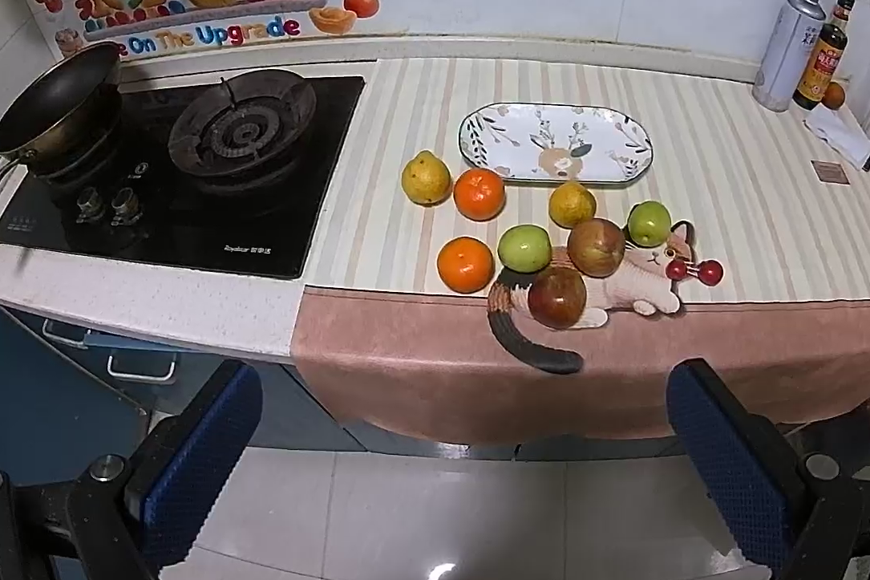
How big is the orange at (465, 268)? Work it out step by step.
Actual size ≈ 6.4 cm
Edges: (465, 237), (465, 294)
Size in pixels = 294 - 237 = 57 px
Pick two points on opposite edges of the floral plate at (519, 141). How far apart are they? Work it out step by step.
Actual size ≈ 28.1 cm
Edges: (459, 138), (652, 148)
Size in pixels = √((652 - 459)² + (148 - 138)²) = 193 px
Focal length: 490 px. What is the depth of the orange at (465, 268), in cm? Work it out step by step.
Distance = focal length · actual size / size in pixels = 490 · 6.4 / 57 = 55.0 cm
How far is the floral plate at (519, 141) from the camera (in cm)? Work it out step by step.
Distance = focal length · actual size / size in pixels = 490 · 28.1 / 193 = 71.3 cm
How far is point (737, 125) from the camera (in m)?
0.742
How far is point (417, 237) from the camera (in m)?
0.611
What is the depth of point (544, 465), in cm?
111.3
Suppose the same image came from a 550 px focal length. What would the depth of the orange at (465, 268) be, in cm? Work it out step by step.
Distance = focal length · actual size / size in pixels = 550 · 6.4 / 57 = 61.8 cm
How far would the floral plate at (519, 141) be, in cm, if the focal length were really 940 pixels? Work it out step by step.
Distance = focal length · actual size / size in pixels = 940 · 28.1 / 193 = 136.9 cm
